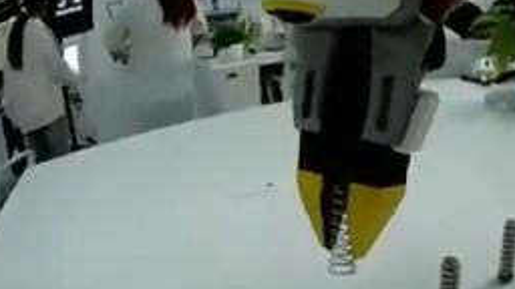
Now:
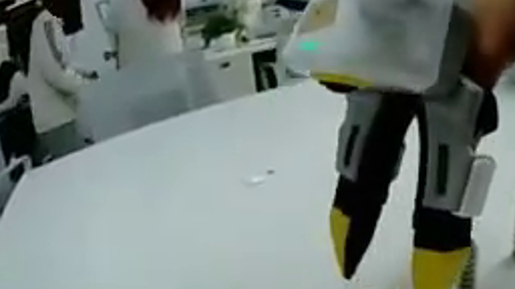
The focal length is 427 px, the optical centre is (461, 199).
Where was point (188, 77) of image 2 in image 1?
[194, 85]
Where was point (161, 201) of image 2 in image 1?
[161, 204]
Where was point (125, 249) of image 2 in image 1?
[123, 247]
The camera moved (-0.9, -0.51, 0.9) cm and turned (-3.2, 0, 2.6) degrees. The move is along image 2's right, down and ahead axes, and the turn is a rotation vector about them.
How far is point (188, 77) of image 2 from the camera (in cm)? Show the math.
In image 1: (194, 85)
Lens distortion: too large to triangulate
Estimated depth ≈ 111.5 cm
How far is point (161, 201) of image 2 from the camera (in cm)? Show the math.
In image 1: (161, 204)
Lens distortion: too large to triangulate
Estimated depth ≈ 47.9 cm
